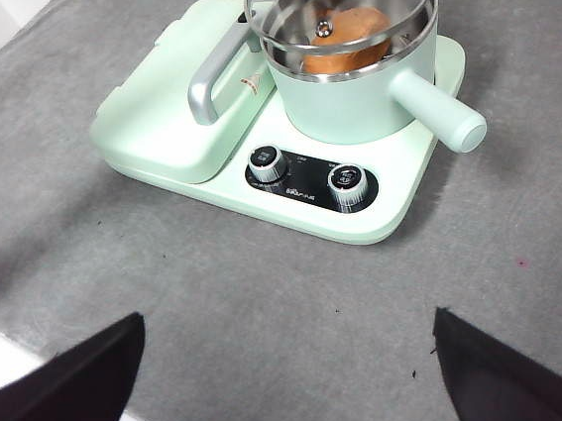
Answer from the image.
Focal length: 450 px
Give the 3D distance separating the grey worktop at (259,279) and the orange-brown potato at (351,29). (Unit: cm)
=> 24.3 cm
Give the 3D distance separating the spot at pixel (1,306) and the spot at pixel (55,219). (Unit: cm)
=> 11.6 cm
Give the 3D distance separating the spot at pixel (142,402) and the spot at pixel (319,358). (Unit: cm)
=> 16.5 cm
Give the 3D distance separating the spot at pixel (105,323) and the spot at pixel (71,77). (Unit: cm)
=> 45.2 cm
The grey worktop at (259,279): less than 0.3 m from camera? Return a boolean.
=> false
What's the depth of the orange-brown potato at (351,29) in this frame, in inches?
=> 15.2 in
